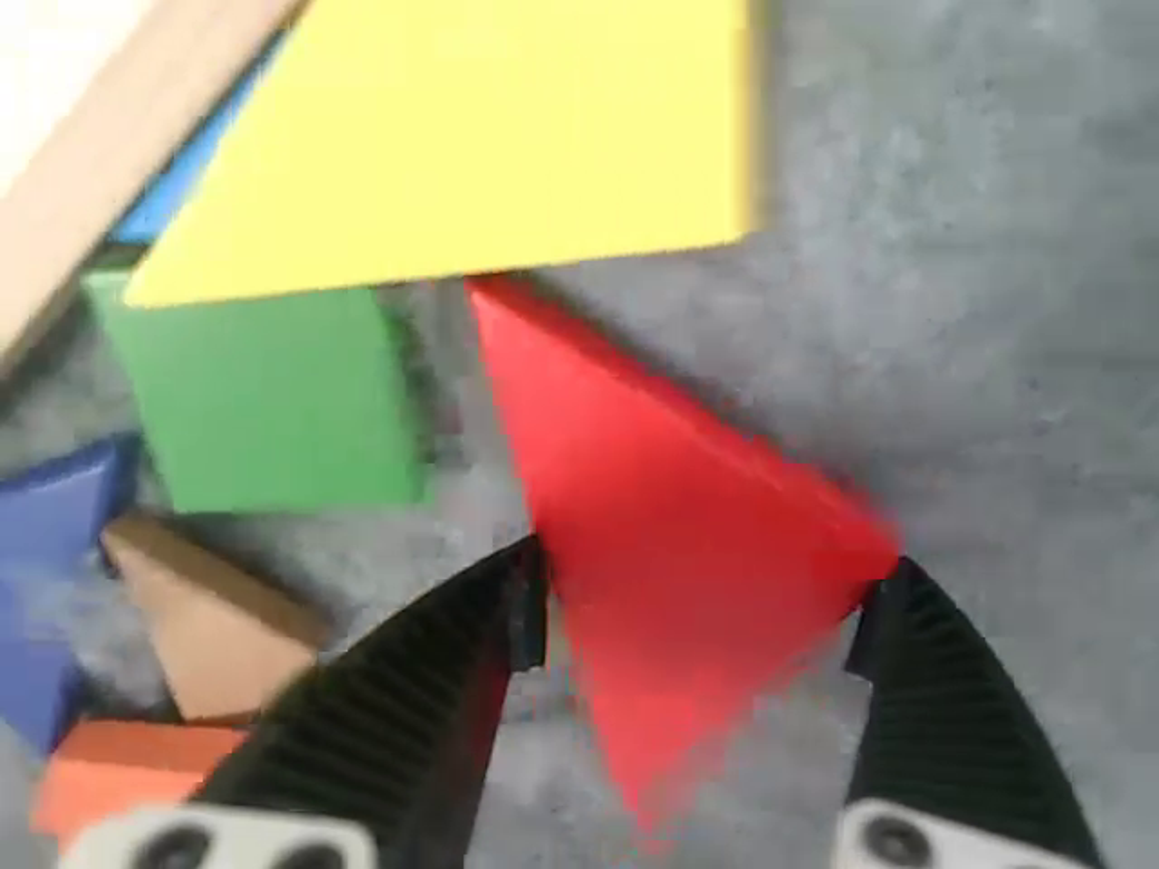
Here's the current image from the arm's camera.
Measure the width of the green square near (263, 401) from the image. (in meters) About 0.036 m
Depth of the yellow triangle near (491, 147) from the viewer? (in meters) About 0.088 m
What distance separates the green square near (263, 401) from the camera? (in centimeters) About 10.7 cm
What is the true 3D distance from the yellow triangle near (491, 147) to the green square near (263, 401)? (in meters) About 0.046 m
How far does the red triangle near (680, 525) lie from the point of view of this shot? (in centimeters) About 10.9 cm
